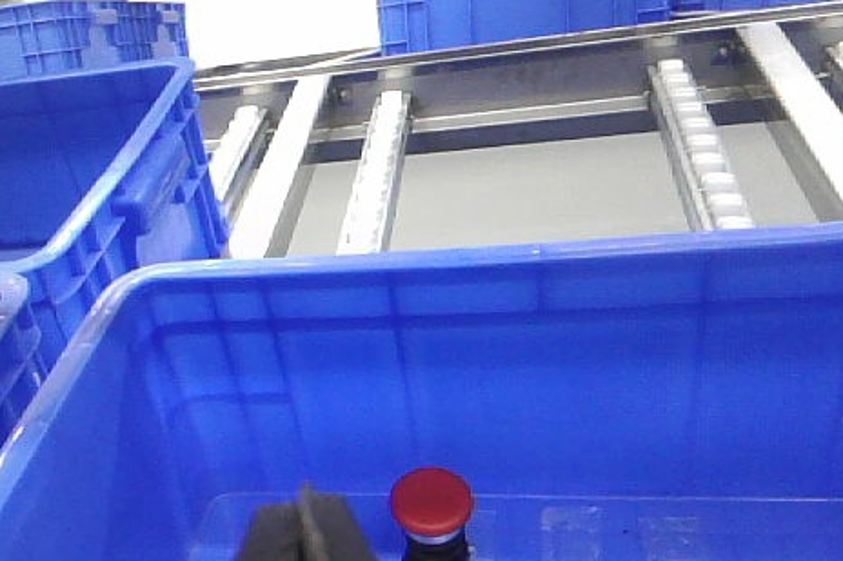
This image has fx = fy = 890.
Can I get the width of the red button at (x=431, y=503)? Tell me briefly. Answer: I'd estimate 3.6cm.
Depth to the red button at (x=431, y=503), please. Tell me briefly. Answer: I'd say 40.2cm.
